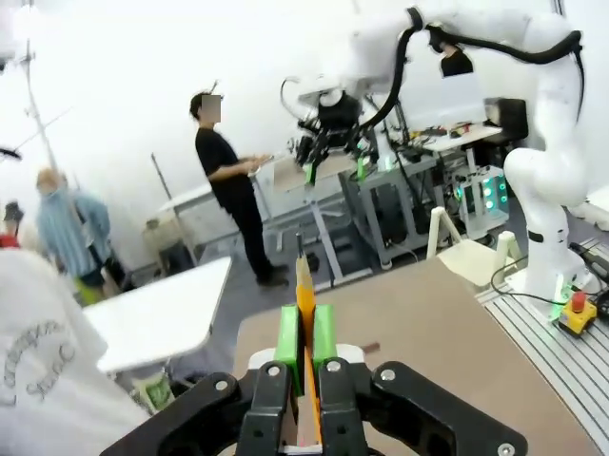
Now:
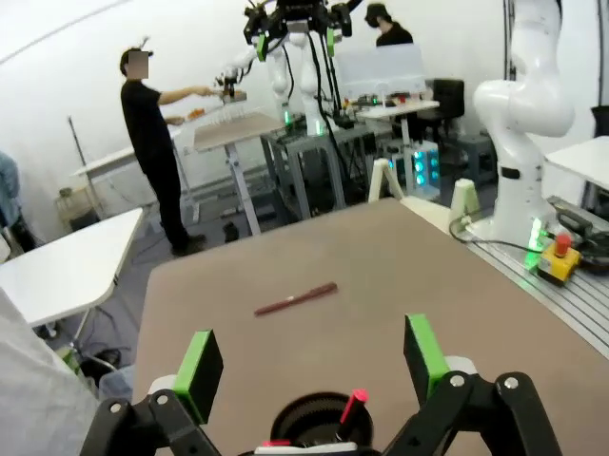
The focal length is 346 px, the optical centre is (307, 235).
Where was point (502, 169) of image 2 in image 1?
[529, 233]
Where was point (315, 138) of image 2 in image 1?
[385, 174]
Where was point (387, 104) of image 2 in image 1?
[452, 134]
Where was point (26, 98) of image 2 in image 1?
[106, 137]
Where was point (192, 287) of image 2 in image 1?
[271, 338]
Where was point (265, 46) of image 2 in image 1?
[312, 171]
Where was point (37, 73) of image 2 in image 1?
[115, 114]
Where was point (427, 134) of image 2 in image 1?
[497, 153]
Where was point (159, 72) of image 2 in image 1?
[234, 109]
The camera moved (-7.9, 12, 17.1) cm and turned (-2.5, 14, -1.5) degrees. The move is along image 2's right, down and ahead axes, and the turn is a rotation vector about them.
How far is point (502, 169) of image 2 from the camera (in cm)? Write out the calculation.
Same point in image 1: (529, 233)
Lens distortion: too large to triangulate
Estimated depth ≈ 68.5 cm
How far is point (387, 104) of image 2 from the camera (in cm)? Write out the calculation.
Same point in image 1: (452, 134)
Lens distortion: too large to triangulate
Estimated depth ≈ 244.9 cm
